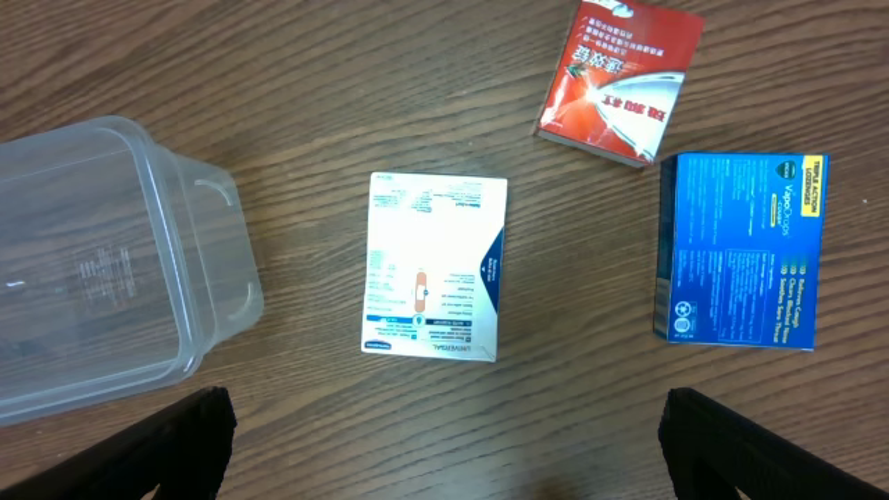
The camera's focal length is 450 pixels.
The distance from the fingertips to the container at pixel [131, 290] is 12.5in.
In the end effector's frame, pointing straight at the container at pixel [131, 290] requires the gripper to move down.
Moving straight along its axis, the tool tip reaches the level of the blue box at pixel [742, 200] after 6.9in.
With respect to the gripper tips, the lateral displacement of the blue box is 6.8in right.
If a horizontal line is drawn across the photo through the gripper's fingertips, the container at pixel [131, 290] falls above it.
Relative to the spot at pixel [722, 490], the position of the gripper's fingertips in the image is higher.
